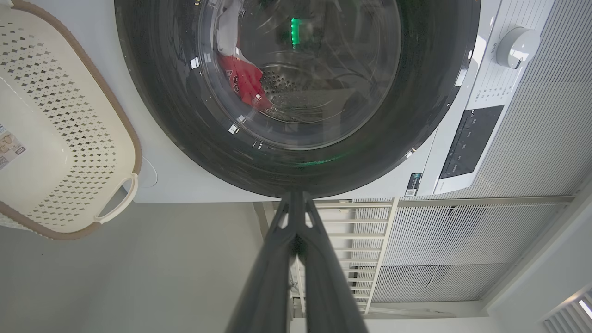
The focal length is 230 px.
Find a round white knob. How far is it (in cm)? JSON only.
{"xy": [517, 46], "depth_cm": 31.2}
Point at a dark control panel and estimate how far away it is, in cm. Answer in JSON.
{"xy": [469, 141], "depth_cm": 41.9}
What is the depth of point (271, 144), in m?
0.41
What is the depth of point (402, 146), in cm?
37.2
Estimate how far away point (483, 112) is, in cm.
38.7
